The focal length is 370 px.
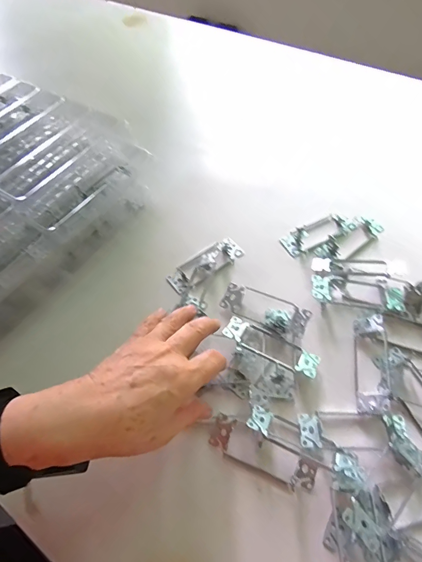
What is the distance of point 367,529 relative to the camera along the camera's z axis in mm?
304

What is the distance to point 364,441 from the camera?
1.194ft

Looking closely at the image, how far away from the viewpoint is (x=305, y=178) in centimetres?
62.5

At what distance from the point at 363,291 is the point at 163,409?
0.297 metres

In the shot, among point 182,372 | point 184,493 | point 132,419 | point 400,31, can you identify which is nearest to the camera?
point 132,419

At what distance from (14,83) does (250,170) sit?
1.231 feet

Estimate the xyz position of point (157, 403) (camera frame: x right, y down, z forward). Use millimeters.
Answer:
(-41, 93, 280)

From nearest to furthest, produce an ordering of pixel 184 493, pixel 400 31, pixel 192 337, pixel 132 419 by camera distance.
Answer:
pixel 132 419, pixel 192 337, pixel 184 493, pixel 400 31

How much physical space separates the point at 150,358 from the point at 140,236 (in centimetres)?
31.8

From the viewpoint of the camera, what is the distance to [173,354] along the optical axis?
31.0 cm

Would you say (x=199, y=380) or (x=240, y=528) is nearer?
(x=199, y=380)

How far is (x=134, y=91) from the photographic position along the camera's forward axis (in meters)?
0.776

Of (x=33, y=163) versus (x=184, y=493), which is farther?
(x=33, y=163)

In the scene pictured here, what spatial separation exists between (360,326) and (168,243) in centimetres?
32.4

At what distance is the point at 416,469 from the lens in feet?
1.120

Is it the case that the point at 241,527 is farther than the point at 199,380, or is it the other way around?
the point at 241,527

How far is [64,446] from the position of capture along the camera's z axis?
0.843 ft

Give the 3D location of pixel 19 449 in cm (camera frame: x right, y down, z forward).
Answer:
(-12.9, 11.4, 24.9)

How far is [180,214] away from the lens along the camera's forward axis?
59.3cm

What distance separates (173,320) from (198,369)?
63 mm

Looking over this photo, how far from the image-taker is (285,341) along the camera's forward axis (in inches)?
16.82

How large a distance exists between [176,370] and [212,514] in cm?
16.9

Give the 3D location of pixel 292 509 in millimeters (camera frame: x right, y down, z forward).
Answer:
(75, 211, 341)
